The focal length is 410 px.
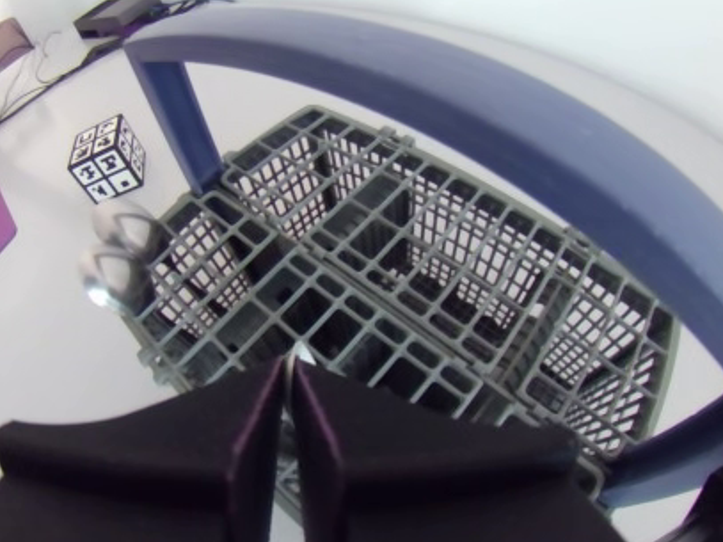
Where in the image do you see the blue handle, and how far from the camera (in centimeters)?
(487, 95), 5.3 centimeters

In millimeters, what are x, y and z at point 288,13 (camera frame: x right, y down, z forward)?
(-13, -54, 72)

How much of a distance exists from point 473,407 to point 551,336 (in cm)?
3.7

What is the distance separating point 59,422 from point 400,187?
30.6 centimetres

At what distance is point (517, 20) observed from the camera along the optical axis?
1.411ft

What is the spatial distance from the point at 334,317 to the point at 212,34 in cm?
10.1

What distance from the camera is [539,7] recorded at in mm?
398

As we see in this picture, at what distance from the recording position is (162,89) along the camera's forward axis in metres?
0.124

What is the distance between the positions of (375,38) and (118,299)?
139 millimetres

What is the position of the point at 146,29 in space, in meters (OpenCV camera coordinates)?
(-0.067, -0.080, 0.101)

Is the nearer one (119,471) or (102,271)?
(119,471)

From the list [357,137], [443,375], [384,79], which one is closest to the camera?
[384,79]

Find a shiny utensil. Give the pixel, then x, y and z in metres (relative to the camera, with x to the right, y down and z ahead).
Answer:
(114,269), at (-0.099, 0.000, 0.141)

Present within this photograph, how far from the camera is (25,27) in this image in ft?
3.764

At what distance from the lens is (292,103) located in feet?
1.338

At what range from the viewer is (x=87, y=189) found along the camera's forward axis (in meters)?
0.337

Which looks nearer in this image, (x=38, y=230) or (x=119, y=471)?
(x=119, y=471)

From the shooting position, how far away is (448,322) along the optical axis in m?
0.139

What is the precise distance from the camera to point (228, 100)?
427mm
